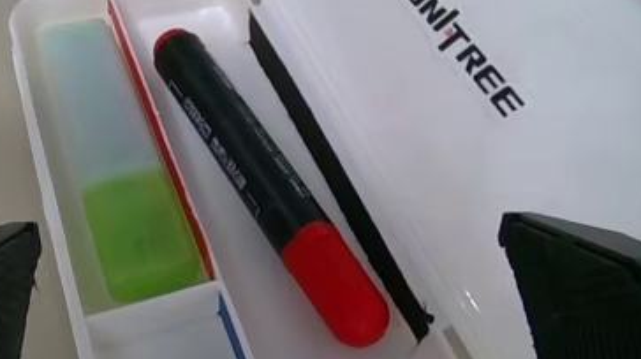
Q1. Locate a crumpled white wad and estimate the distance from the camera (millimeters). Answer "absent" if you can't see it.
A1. absent

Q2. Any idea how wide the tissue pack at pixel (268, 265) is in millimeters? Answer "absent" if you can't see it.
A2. absent

